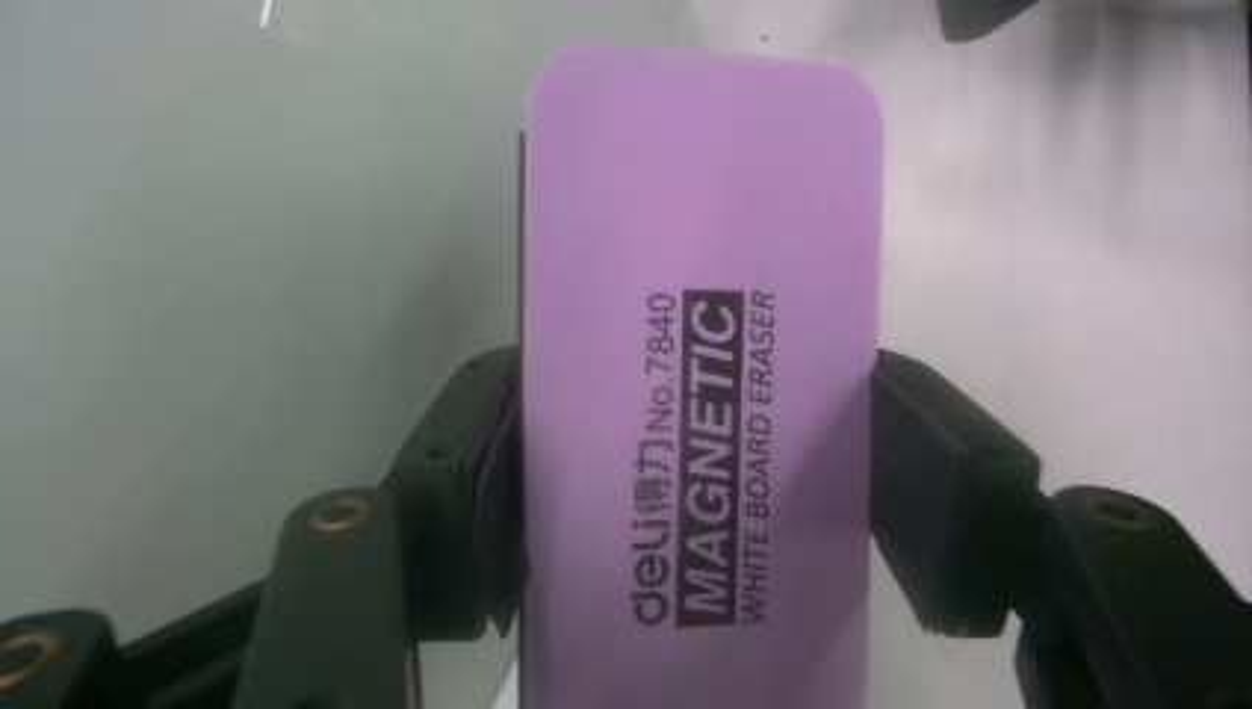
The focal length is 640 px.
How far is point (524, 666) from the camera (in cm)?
8.0
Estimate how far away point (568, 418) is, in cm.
7.7
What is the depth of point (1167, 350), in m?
0.21
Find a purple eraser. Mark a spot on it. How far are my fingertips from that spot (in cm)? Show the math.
Where the fingertips would meet: at (680, 397), depth ≈ 11.4 cm
Purple eraser: at (707, 155), depth ≈ 8.1 cm
Forward = object depth - fingertip depth = 8.1 - 11.4 = -3.3 cm
Right of the fingertips ≈ 0.1 cm
Down from the fingertips ≈ -3.3 cm
Total distance = sqrt(forward^2 + right^2 + down^2) = sqrt((-3.3)^2 + 0.1^2 + (-3.3)^2) = 4.7 cm
